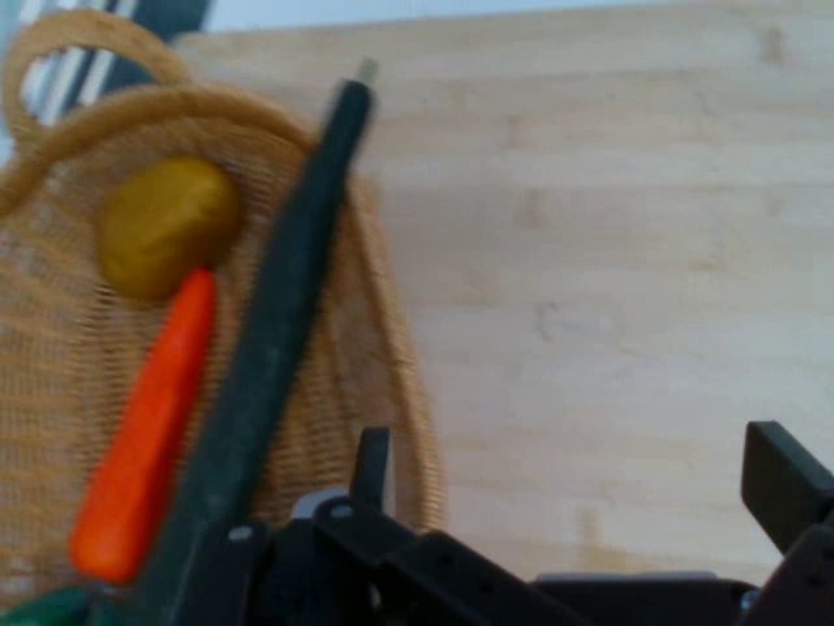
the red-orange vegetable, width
34 millimeters.
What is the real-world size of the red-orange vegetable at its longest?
172 millimeters.
